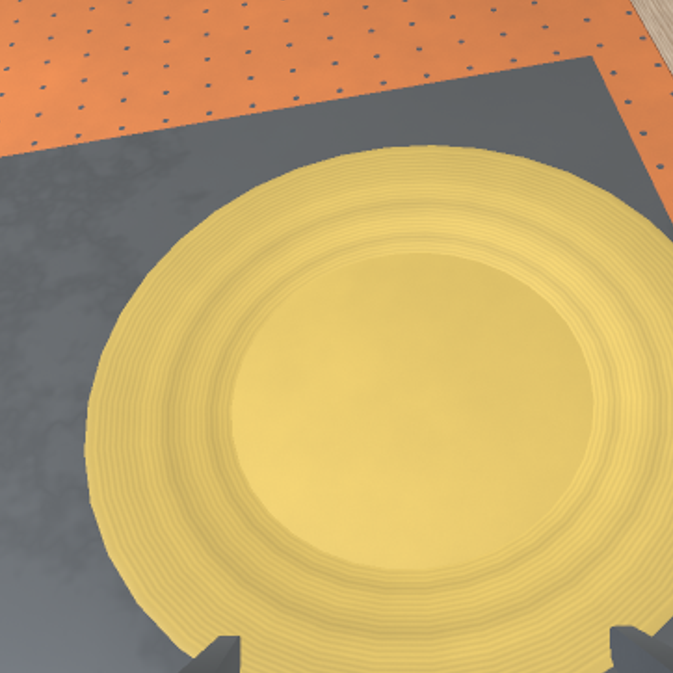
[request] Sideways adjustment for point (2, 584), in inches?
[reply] left 5.8 in
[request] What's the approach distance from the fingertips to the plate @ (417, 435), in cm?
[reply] 17.6 cm
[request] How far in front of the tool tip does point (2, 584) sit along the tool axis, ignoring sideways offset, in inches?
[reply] 6.5 in
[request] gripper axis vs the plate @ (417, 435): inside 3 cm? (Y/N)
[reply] Y
